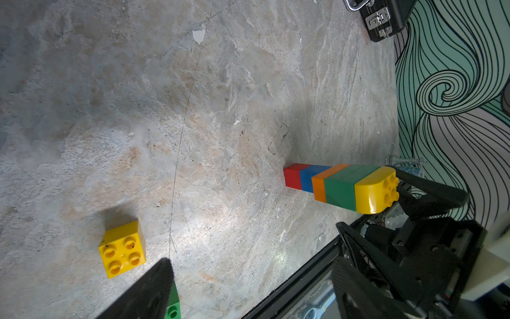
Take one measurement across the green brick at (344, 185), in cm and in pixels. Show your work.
Real size: about 6.1 cm
Opposite edges: (334, 205), (356, 164)
Size in the image = sqrt((356 - 334)^2 + (205 - 164)^2) = 47 px
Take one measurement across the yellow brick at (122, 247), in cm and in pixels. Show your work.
Real size: about 4.4 cm
Opposite edges: (116, 227), (130, 269)
Size in the image = sqrt((130 - 116)^2 + (269 - 227)^2) = 44 px
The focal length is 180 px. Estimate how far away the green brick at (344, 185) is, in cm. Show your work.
Distance = focal length * real size / size in the image = 180 * 6.1 / 47 = 23.4 cm
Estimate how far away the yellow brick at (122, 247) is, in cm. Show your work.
Distance = focal length * real size / size in the image = 180 * 4.4 / 44 = 18.0 cm
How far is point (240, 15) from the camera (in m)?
0.261
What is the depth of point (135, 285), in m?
0.074
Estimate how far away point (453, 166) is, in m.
0.531
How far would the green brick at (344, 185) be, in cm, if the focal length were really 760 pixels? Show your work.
Distance = focal length * real size / size in the image = 760 * 6.1 / 47 = 98.6 cm
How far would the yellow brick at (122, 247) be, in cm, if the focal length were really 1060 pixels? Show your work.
Distance = focal length * real size / size in the image = 1060 * 4.4 / 44 = 106.0 cm
